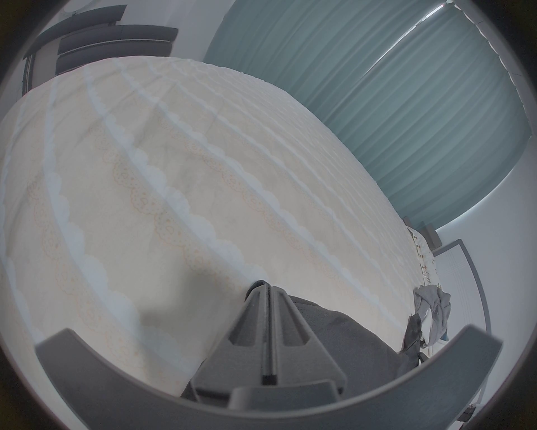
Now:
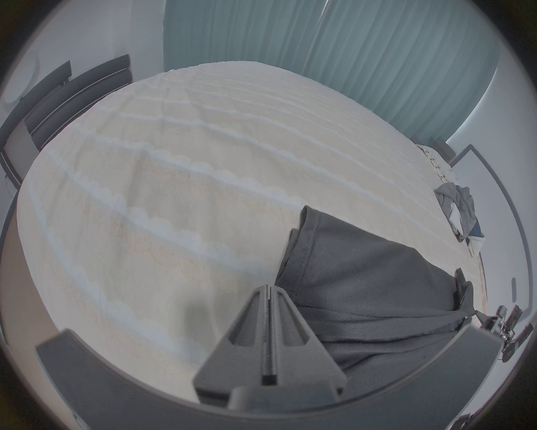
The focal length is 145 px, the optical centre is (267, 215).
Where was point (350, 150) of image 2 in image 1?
[341, 247]
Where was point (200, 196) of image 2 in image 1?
[56, 295]
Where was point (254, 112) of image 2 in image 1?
[229, 148]
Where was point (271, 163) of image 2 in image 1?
[184, 270]
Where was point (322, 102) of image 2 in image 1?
[331, 161]
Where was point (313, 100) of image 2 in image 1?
[322, 154]
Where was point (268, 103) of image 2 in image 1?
[260, 141]
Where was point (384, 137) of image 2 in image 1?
[383, 220]
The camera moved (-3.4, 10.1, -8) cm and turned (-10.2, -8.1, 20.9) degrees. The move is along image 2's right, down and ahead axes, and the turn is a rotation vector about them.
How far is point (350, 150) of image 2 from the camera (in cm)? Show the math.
Same point in image 1: (341, 247)
Lens distortion: too large to triangulate
Depth ≈ 26.1 cm
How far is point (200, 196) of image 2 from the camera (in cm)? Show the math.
Same point in image 1: (56, 295)
Lens distortion: too large to triangulate
Depth ≈ 13.3 cm
